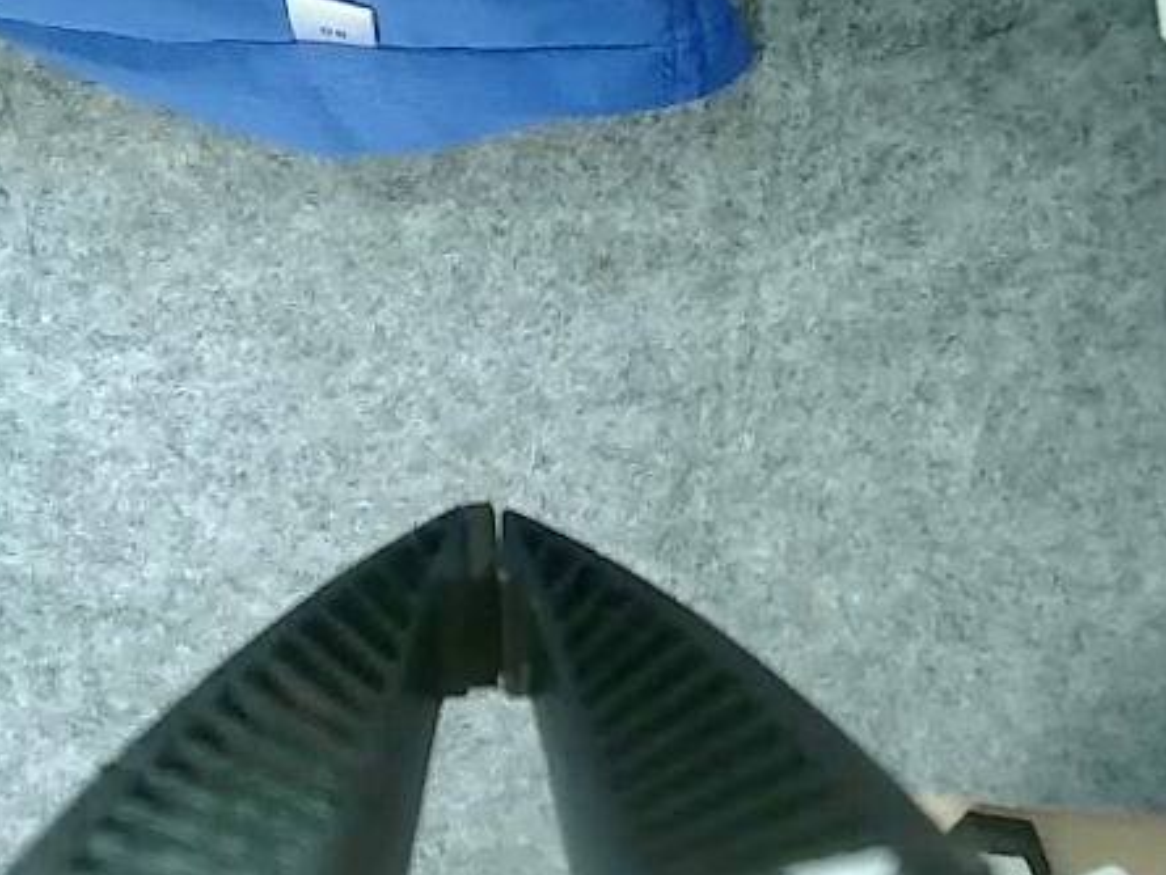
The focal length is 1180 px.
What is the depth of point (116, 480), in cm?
25.4
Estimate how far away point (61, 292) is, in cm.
24.5
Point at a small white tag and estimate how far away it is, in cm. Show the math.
Location: (320, 19)
Edges: (290, 15), (376, 22)
Span in pixels = sqrt((376 - 290)^2 + (22 - 15)^2) = 86 px
True span: about 1.4 cm
Depth = focal length * true span / span in pixels = 1180 * 1.4 / 86 = 19.2 cm
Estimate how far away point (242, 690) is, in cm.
9.6
